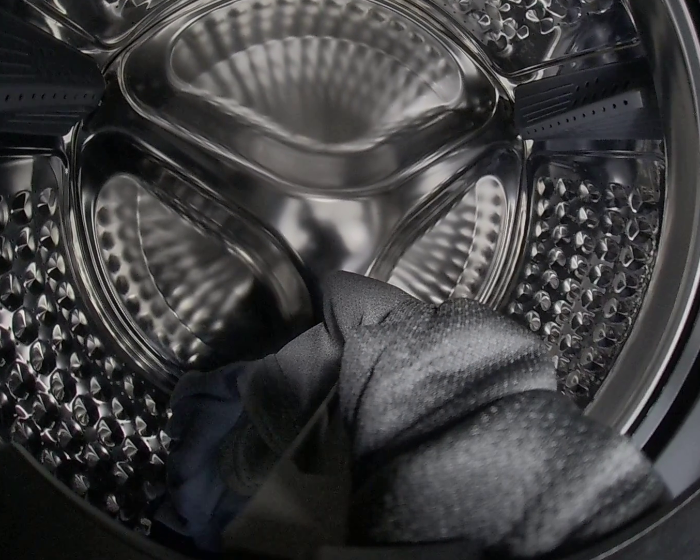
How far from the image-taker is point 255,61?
0.178m

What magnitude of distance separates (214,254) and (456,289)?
292 mm

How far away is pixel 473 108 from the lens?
0.236m

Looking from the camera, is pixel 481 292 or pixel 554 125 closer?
pixel 554 125

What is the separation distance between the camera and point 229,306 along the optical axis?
0.830 ft

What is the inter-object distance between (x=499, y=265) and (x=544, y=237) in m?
0.077

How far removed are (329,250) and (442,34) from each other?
0.258 m

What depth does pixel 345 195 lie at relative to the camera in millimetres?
214

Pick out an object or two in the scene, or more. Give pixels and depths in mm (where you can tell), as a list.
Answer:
- steel drum (314, 73): 190 mm
- dark garment (467, 426)

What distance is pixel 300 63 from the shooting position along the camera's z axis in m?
0.185

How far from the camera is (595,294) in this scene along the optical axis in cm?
21.3

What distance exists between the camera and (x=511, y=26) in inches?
5.86

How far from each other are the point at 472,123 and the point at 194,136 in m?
0.275

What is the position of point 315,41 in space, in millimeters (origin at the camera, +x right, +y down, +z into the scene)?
(-36, -210, 182)

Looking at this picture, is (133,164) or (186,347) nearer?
(133,164)

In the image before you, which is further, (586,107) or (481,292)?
(481,292)

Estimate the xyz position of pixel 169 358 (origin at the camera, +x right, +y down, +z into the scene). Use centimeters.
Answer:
(-19.5, 9.0, 26.5)

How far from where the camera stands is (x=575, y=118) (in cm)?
15.0
